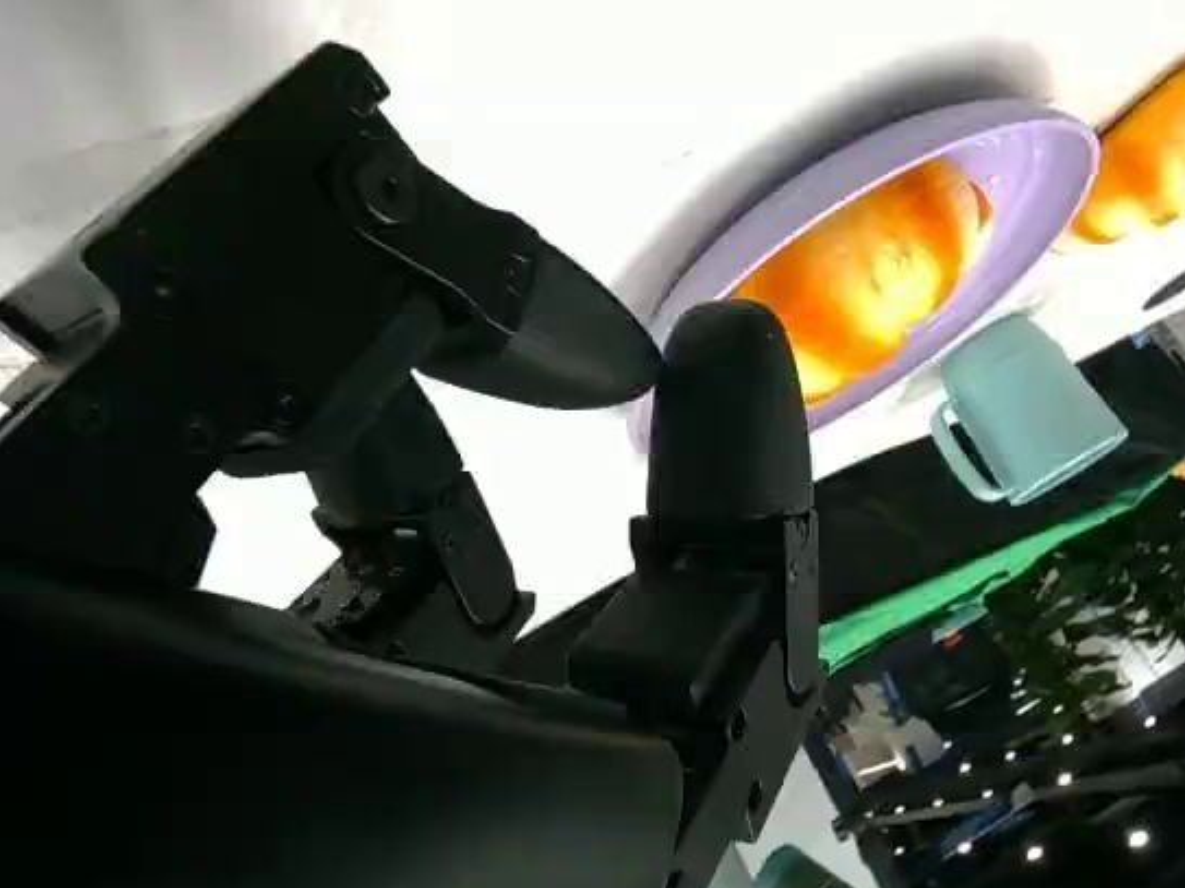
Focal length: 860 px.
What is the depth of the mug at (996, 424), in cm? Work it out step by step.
True span: about 9.5 cm
Edges: (945, 461), (1075, 369)
Span in the image = sqrt((1075 - 945)^2 + (461 - 369)^2) = 159 px
Depth = focal length * true span / span in the image = 860 * 9.5 / 159 = 51.4 cm
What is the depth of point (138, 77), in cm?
14.2
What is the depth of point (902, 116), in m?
0.27
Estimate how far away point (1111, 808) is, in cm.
400.7
